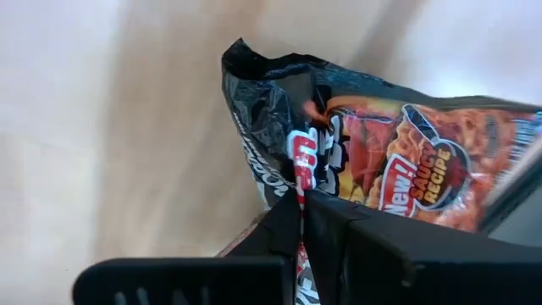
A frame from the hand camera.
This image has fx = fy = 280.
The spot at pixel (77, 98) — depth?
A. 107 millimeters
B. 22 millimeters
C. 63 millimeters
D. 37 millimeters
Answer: A
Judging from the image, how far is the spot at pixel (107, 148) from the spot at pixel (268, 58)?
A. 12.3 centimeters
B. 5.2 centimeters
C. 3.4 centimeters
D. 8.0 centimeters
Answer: D
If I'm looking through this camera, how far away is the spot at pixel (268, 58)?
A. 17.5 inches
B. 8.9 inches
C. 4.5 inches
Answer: C
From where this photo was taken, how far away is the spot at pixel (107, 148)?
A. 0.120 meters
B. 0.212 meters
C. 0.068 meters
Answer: A
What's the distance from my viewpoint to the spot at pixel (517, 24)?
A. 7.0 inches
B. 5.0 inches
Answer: B
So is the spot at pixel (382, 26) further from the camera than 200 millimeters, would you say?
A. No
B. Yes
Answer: A
